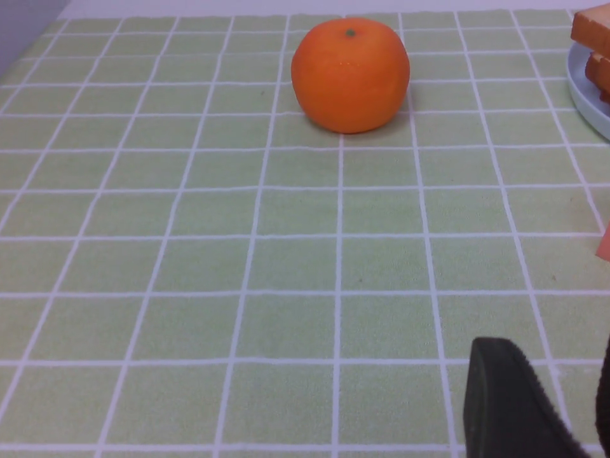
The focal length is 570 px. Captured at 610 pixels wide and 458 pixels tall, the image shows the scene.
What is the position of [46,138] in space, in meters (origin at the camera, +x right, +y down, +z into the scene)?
(-0.166, -0.058, 0.380)

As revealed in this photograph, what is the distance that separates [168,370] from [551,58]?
13.79 inches

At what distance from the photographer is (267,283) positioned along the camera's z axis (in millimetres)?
285

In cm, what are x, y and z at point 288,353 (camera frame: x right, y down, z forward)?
(-0.7, 5.6, 25.6)

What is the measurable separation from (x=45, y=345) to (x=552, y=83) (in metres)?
0.355

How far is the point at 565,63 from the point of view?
0.415 meters

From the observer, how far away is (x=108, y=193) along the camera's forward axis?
34.0 centimetres

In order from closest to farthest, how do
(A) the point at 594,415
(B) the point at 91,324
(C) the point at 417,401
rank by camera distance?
(A) the point at 594,415
(C) the point at 417,401
(B) the point at 91,324

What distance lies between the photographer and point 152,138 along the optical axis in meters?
0.375

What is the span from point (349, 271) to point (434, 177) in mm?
88

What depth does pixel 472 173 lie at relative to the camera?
0.336 m

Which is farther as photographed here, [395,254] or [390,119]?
[390,119]

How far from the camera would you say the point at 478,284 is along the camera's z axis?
0.909ft

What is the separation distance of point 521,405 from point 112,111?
36.7 cm

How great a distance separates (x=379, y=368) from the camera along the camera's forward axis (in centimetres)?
24.8

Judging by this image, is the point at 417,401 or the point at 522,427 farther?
the point at 417,401

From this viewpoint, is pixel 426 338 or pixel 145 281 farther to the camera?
pixel 145 281

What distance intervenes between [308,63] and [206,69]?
0.117m

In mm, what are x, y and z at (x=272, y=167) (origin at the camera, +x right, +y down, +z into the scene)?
(-20, -37, 349)

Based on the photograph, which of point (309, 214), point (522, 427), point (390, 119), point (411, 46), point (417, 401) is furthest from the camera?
point (411, 46)

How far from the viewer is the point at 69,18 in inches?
19.73

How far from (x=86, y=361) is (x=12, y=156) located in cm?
17.2

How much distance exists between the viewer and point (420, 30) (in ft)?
1.509
